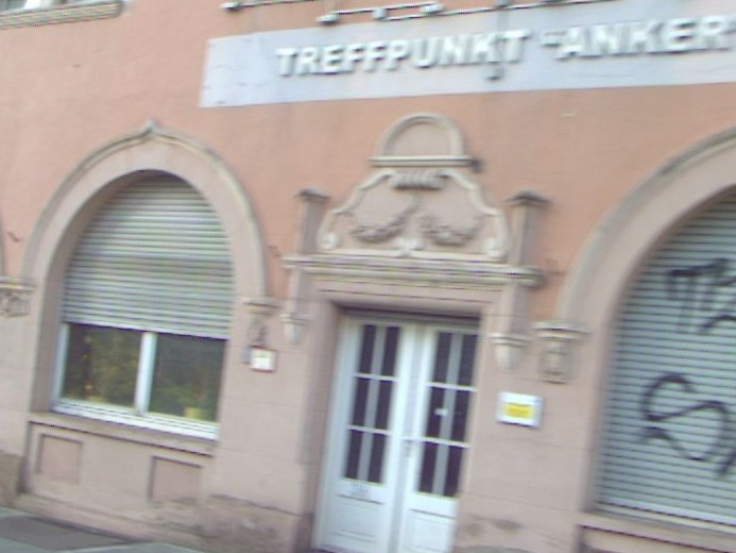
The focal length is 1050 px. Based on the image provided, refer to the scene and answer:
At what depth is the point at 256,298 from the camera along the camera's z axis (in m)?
9.66

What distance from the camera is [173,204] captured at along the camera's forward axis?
35.2 ft

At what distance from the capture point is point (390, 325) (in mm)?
9341

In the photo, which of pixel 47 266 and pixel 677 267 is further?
pixel 47 266

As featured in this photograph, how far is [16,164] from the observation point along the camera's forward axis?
11737 millimetres

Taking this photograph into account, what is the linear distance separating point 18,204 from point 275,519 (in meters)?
4.79

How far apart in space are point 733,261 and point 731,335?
0.53m

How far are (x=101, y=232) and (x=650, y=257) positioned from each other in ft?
19.6

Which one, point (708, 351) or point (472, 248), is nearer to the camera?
point (708, 351)

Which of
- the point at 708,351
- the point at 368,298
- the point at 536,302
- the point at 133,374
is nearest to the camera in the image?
the point at 708,351

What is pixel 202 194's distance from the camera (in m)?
10.2

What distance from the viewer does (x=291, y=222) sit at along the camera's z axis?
958 cm

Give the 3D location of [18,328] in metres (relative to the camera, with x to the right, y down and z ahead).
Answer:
(-3.78, 0.54, 11.37)

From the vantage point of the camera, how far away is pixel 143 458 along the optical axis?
1019 centimetres

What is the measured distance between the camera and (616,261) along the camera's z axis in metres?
7.91

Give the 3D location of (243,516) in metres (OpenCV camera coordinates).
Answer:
(-1.14, 2.08, 9.33)

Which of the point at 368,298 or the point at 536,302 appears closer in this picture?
the point at 536,302

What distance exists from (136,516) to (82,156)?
12.1ft

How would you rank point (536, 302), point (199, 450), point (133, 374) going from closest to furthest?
point (536, 302), point (199, 450), point (133, 374)

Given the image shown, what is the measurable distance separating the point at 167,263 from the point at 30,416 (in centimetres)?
226

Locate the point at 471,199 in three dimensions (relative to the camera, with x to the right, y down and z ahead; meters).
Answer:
(0.83, -0.58, 8.65)

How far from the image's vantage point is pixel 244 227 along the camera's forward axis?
987 centimetres

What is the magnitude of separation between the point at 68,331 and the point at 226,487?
9.87 feet
